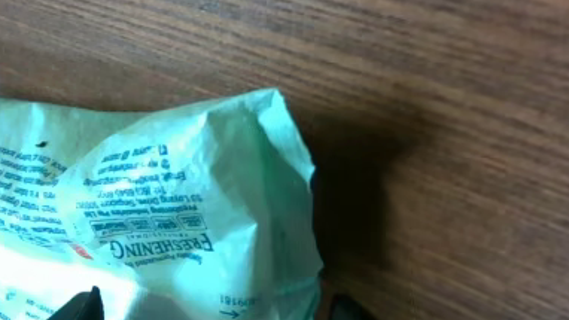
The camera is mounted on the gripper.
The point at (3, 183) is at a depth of 4.0 in.
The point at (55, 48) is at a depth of 4.6 in.
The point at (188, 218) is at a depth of 3.1 in.
